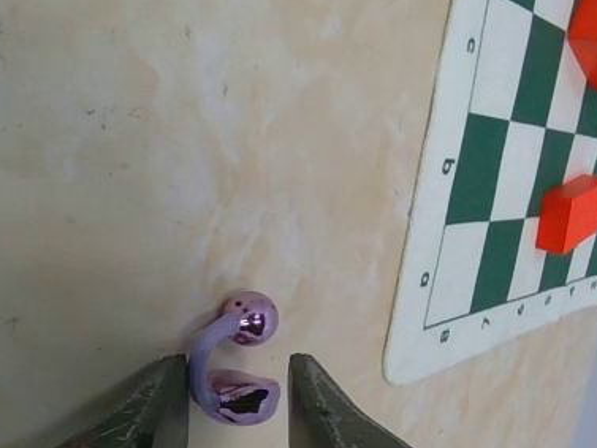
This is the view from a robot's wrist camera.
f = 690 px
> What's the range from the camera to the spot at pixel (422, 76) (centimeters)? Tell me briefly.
The spot at pixel (422, 76) sits about 20 centimetres away.
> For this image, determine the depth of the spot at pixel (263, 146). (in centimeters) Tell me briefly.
Estimated at 16 centimetres.
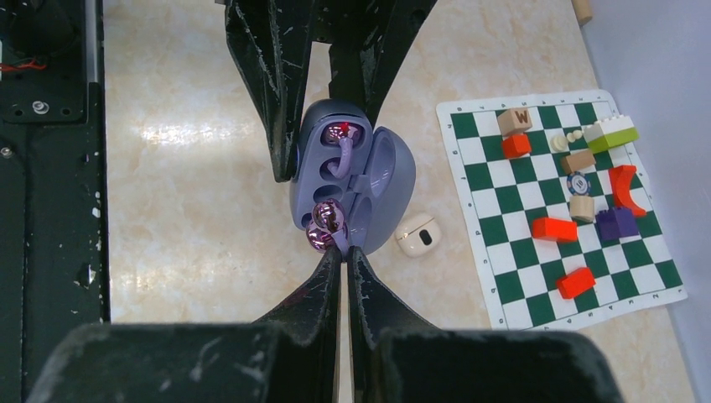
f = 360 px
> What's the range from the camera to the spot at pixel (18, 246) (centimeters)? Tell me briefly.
The spot at pixel (18, 246) sits about 34 centimetres away.
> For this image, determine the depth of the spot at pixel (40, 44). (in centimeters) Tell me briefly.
Estimated at 36 centimetres.
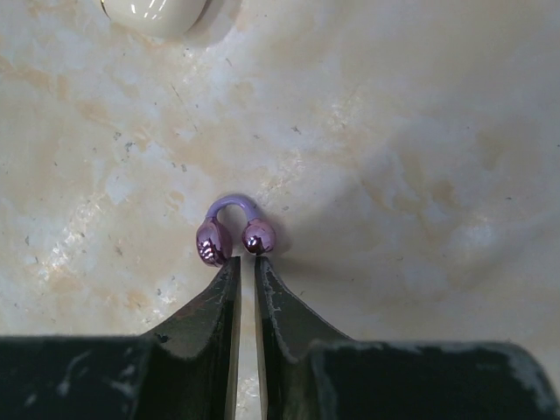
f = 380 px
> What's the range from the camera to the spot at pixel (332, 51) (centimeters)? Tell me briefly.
The spot at pixel (332, 51) sits about 13 centimetres away.
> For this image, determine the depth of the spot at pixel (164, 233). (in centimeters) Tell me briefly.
Estimated at 16 centimetres.
